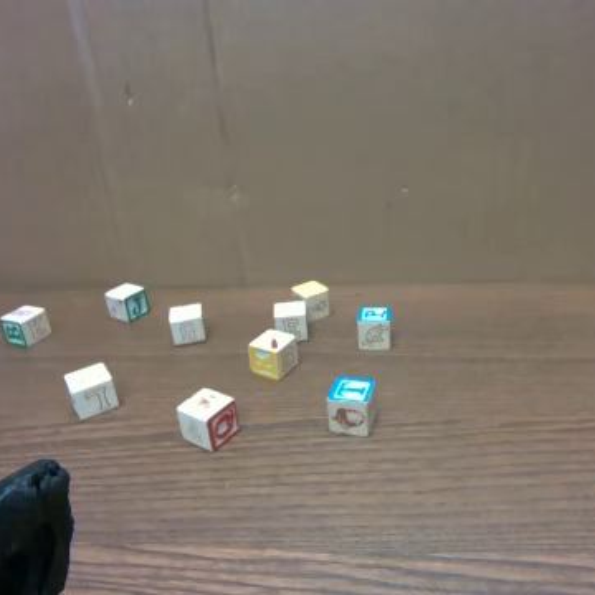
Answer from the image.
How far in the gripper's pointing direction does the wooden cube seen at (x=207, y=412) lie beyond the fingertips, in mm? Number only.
238
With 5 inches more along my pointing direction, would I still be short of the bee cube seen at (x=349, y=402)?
yes
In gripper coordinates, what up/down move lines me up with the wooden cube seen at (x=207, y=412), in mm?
down by 161
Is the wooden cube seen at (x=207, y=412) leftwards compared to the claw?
yes
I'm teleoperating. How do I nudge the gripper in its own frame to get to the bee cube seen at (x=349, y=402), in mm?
left by 2; down by 157; forward by 245
